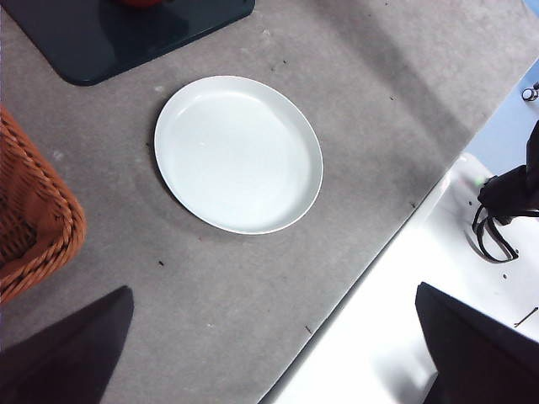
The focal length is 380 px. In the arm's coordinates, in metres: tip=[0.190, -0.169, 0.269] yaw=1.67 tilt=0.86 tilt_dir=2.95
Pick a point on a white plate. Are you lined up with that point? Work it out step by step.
White plate: pixel (238, 153)
Going straight down, the gripper lands at: (187, 355)
Error right in the picture ≈ 0.034 m
Error up in the picture ≈ 0.208 m
Picture right, in the arm's axes = (cos(yaw), sin(yaw)) = (cos(1.67), sin(1.67)) = (-0.099, 0.995)
Picture up, in the arm's axes = (-sin(yaw), cos(yaw)) = (-0.995, -0.099)
Move = error right * picture right + error up * picture up = 0.034 * (-0.099, 0.995) + 0.208 * (-0.995, -0.099) = (-0.210, 0.013) m
Goal = tip + move = (0.190, -0.169) + (-0.210, 0.013) = (-0.020, -0.156) m
Length of the move = sqrt((-0.210)^2 + 0.013^2) = 0.210 m
Lined up (within 0.02 m)? 0.210 >= 0.02, so no
